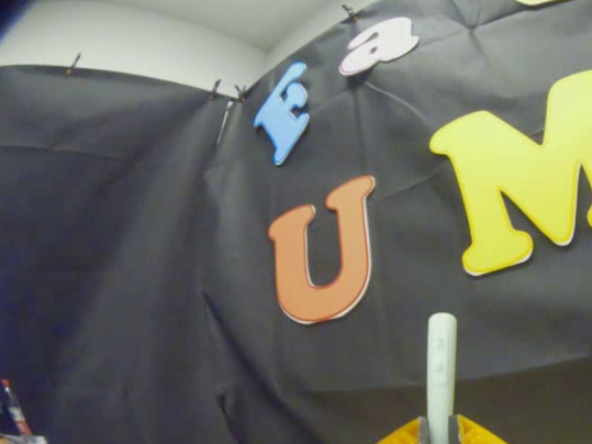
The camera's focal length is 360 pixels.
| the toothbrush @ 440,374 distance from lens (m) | 0.120 |
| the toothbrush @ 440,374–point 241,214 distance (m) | 0.944 |
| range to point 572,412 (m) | 0.295 |
